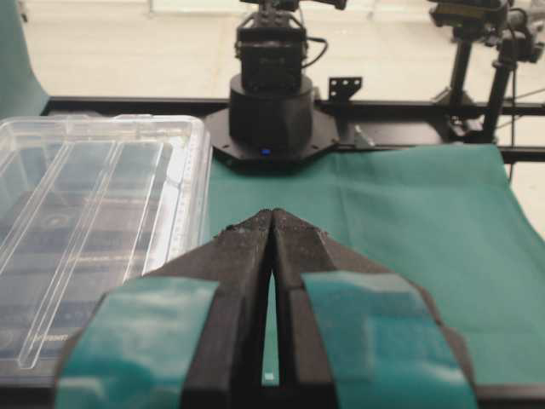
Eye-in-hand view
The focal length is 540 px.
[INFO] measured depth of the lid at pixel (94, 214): 18.3 inches
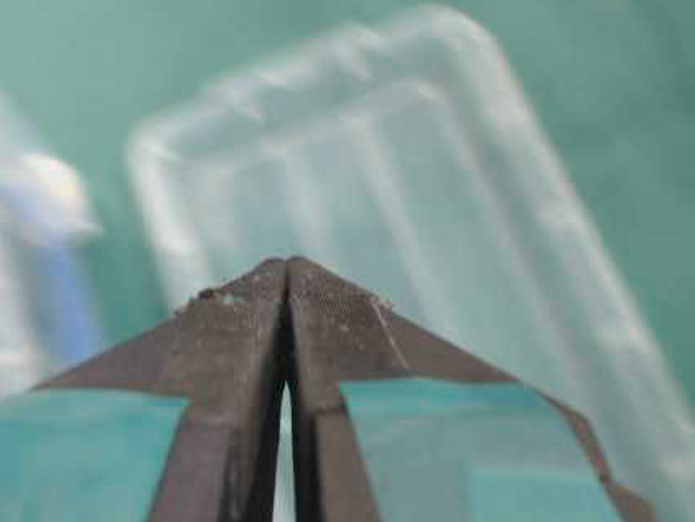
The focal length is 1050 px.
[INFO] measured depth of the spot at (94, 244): 21.3 inches
